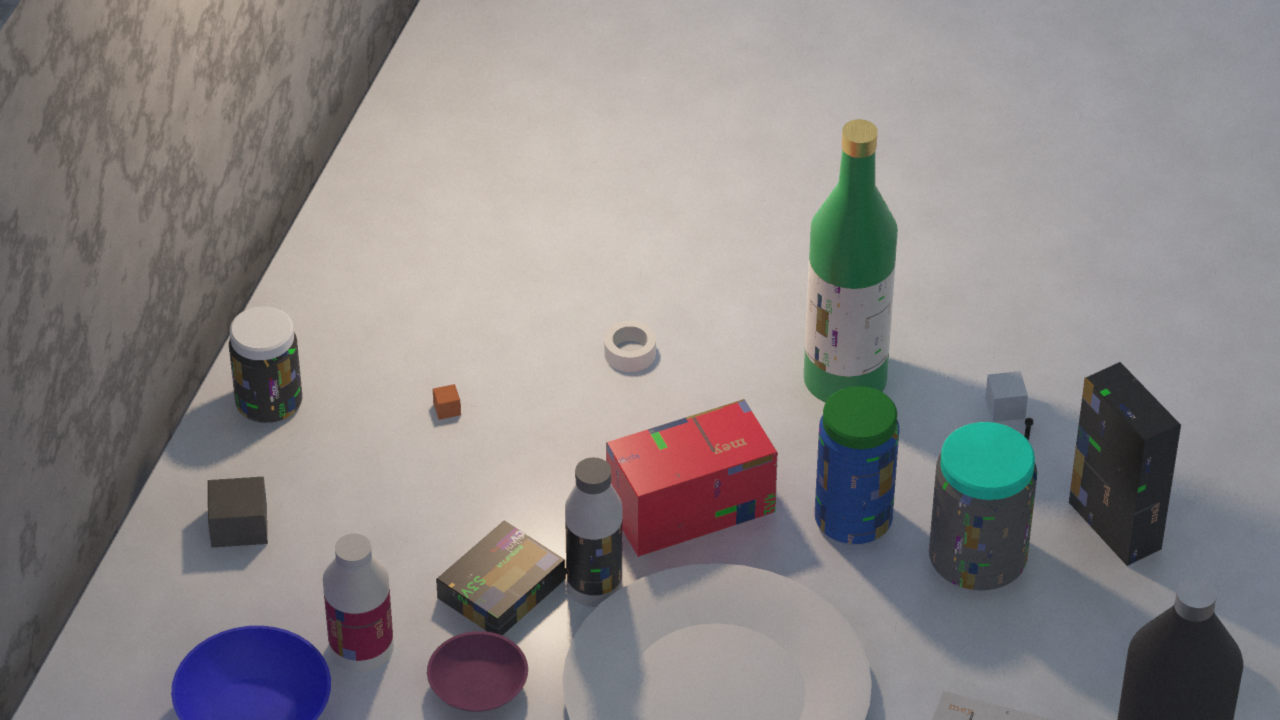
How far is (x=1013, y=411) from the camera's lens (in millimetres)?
3269

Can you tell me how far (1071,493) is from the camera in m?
3.20

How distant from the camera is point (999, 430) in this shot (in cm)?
308.9

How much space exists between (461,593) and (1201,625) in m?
0.68

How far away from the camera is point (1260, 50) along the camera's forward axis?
362.6 centimetres

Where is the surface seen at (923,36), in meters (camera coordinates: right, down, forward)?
(0.282, -0.322, 3.640)

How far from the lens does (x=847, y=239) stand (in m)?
3.15

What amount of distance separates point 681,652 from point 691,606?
0.155 ft

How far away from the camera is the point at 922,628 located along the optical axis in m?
3.11

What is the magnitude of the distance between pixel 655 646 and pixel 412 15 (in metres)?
0.85

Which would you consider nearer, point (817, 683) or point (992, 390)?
point (817, 683)

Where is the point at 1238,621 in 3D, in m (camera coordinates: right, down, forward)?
(0.510, 0.223, 3.114)

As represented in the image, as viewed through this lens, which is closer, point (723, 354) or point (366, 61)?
point (723, 354)

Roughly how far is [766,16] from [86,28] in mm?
938

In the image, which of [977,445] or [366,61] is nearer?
[977,445]

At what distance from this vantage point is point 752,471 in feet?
10.32

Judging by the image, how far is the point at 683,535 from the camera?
316.9 cm
